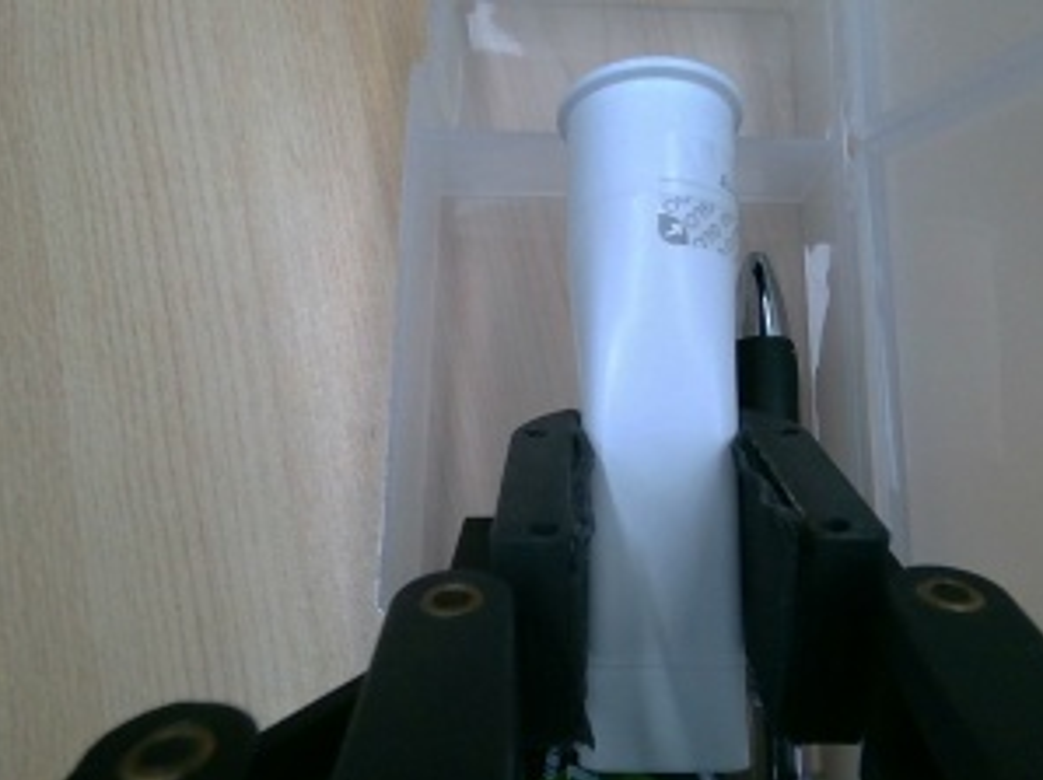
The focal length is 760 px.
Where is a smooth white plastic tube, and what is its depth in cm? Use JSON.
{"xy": [649, 113], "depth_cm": 9.7}
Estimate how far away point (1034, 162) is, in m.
0.147
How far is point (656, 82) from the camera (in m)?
0.098
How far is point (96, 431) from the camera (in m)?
0.130
